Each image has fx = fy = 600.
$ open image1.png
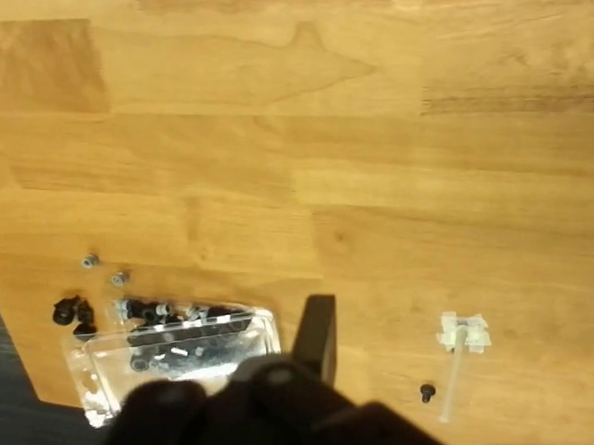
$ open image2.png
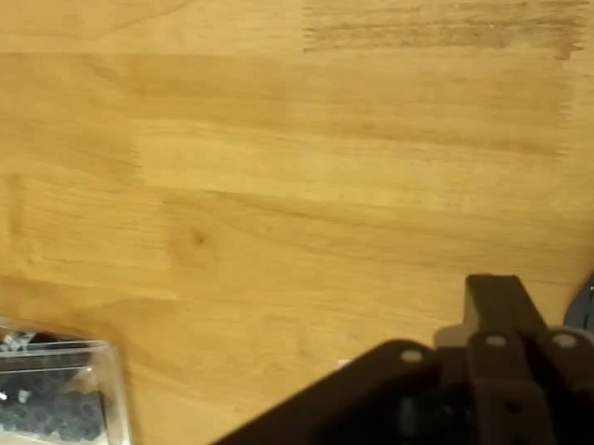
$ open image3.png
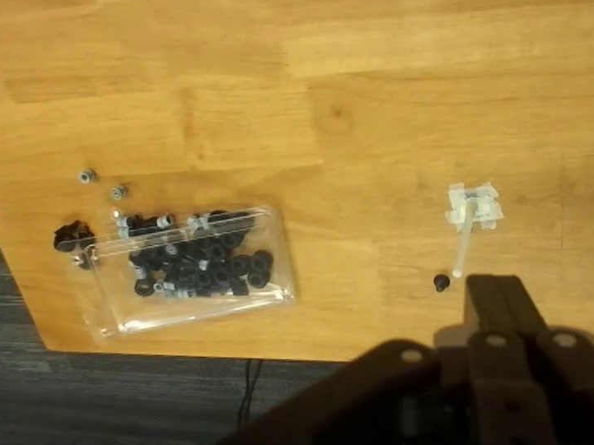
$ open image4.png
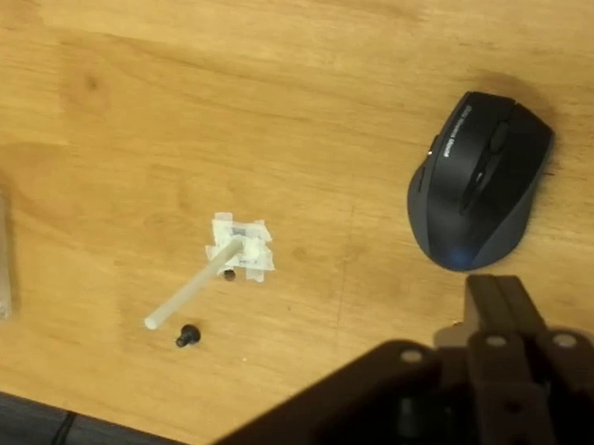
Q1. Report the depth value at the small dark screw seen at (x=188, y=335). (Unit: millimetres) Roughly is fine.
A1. 444

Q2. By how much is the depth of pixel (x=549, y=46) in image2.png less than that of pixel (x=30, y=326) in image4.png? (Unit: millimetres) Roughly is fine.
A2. 238

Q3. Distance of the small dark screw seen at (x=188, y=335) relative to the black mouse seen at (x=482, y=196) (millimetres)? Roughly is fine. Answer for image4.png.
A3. 239

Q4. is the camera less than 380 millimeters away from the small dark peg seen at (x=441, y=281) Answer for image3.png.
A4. No.

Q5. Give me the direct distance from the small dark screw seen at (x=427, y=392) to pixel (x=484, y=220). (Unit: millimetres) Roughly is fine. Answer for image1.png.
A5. 198

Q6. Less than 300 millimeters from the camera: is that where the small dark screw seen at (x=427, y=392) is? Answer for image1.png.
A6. No.

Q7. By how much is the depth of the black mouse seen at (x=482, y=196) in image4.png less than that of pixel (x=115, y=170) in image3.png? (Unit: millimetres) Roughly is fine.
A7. 315

